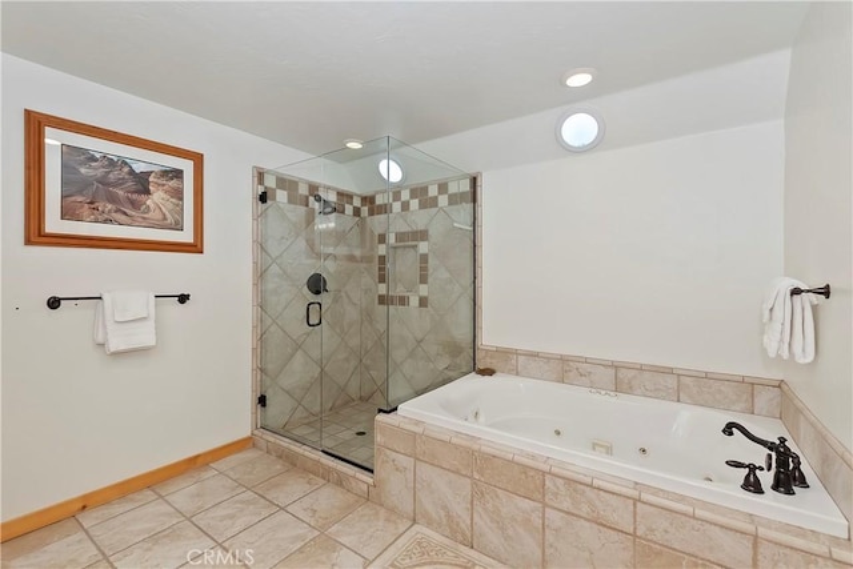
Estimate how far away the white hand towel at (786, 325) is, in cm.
141.8
